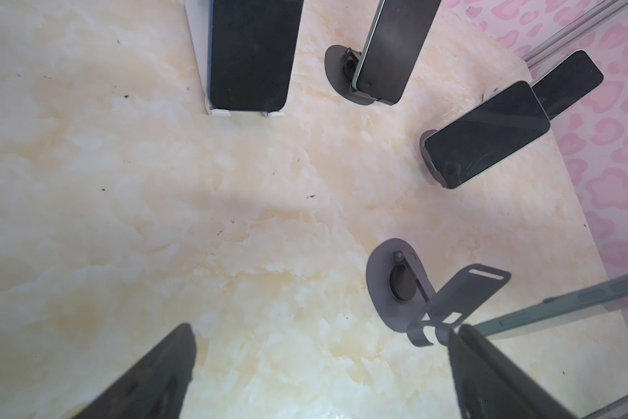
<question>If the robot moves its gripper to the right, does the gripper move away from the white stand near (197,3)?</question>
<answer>Yes.</answer>
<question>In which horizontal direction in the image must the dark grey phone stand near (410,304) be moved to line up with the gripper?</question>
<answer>Left.</answer>
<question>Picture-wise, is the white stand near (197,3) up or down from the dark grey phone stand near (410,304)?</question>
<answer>Up.</answer>
